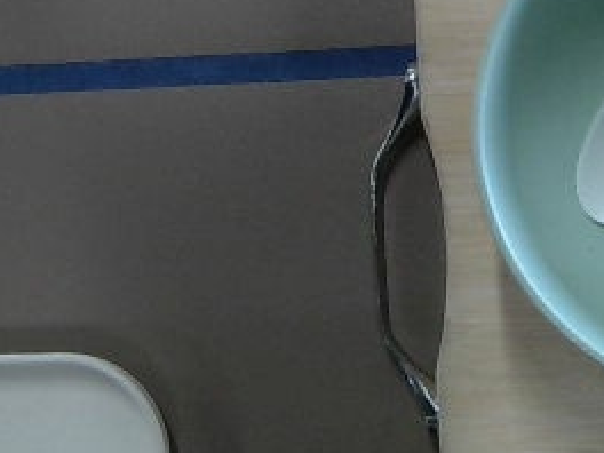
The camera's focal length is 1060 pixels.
viewer distance to the spot at pixel 579,28:
27.8 centimetres
viewer distance to the spot at pixel 117,316:
37.4 centimetres
viewer distance to the spot at pixel 438,371:
33.6 centimetres
viewer distance to the spot at pixel 234,1:
35.9 centimetres
viewer distance to the spot at pixel 188,218:
36.7 centimetres
